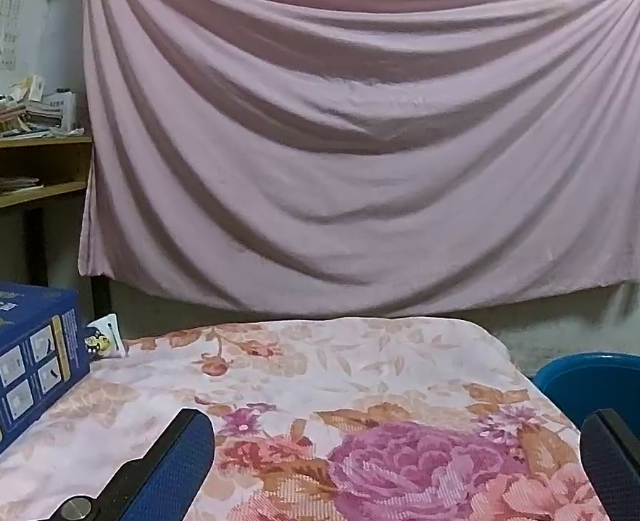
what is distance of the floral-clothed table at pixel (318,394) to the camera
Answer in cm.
35.9 centimetres.
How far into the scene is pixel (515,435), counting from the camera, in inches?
11.0 inches.
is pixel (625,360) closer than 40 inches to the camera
Yes.
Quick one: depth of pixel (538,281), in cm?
118.8 centimetres.
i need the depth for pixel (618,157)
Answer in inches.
42.8 inches.
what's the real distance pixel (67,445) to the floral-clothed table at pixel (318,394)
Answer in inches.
8.1 inches.
